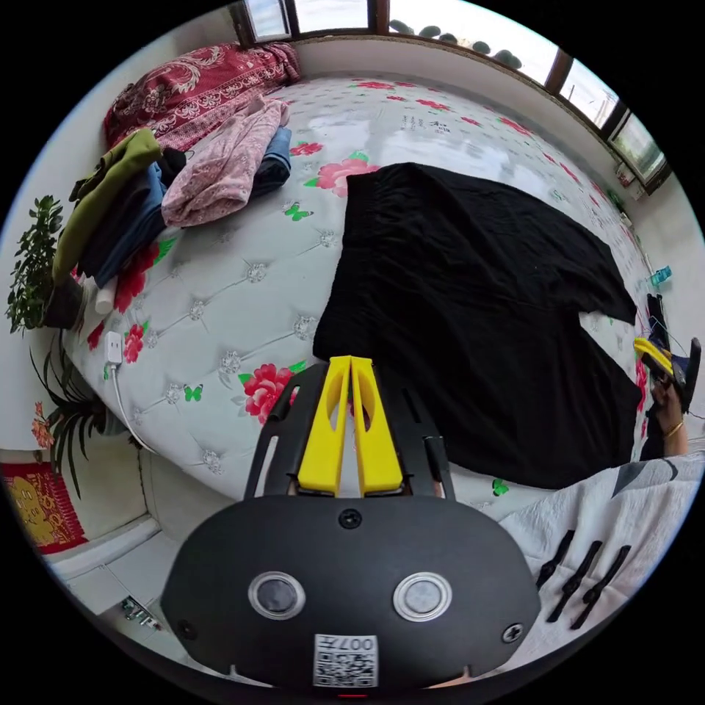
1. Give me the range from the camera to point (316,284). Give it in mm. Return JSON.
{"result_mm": 262}
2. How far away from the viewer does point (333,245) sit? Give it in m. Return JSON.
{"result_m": 0.271}
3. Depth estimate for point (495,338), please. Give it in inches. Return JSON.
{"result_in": 9.3}
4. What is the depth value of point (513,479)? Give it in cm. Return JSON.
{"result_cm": 20.9}
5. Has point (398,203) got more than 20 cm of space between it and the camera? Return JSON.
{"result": true}
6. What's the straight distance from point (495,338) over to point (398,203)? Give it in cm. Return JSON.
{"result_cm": 25.3}
